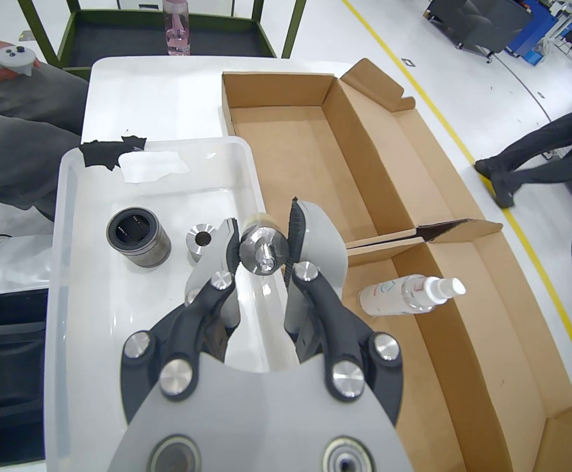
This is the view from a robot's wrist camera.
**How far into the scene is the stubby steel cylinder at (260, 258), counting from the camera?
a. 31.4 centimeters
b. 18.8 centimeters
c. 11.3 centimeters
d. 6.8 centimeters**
c

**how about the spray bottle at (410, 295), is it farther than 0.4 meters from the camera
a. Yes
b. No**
b

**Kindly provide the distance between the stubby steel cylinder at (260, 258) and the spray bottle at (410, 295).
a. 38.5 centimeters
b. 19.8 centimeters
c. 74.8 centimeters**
b

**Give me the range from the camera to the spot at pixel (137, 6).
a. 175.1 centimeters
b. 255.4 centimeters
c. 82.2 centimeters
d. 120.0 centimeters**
d

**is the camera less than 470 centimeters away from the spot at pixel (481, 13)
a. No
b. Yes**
b

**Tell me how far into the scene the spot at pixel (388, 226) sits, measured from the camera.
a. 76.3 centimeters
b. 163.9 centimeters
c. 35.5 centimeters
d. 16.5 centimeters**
c

